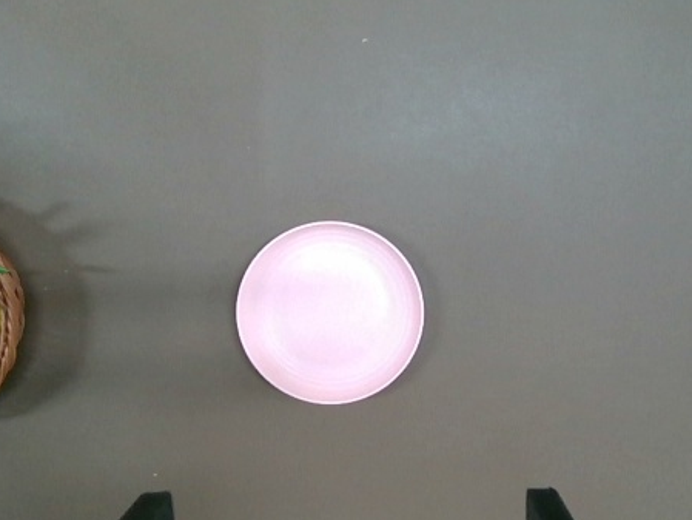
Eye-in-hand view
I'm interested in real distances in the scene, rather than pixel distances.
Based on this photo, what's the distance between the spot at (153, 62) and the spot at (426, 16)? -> Straight line: 28.3 cm.
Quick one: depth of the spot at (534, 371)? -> Approximately 65.7 cm.
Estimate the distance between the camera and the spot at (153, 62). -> The depth is 63.0 cm.
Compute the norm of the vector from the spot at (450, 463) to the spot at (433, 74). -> I get 43.1 cm.
